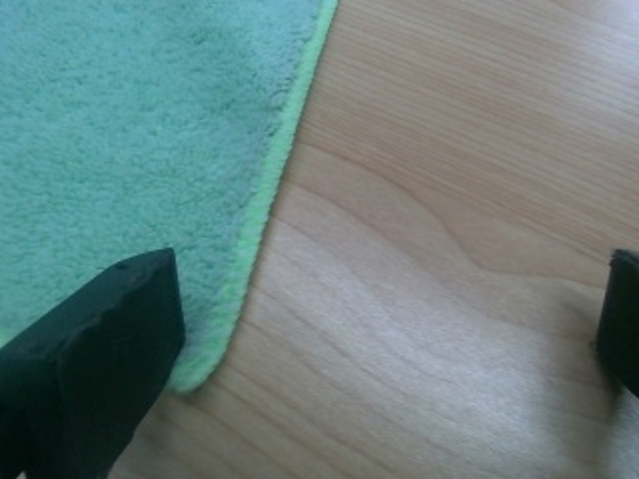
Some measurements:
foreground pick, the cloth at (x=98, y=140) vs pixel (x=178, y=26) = the cloth at (x=98, y=140)
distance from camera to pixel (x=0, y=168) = 11.0 centimeters
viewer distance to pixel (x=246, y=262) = 10.8 centimeters
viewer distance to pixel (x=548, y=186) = 11.2 centimeters
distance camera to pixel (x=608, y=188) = 11.0 centimeters
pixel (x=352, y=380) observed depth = 9.4 centimeters
